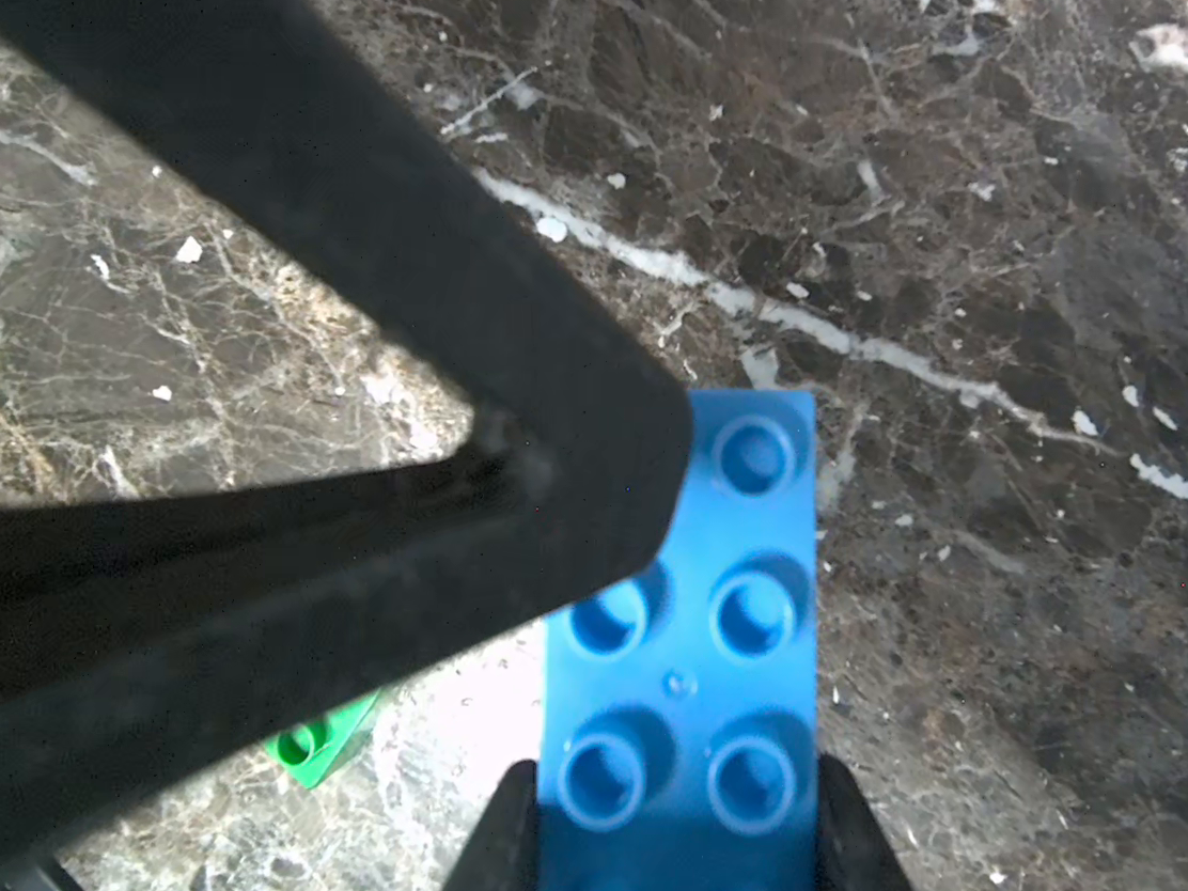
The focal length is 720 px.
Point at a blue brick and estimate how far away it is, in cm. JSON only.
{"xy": [678, 745], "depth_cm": 7.9}
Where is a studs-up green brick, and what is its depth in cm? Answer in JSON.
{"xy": [315, 757], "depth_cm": 16.0}
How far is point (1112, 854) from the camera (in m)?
0.168
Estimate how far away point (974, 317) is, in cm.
18.2
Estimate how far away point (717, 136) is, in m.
0.191
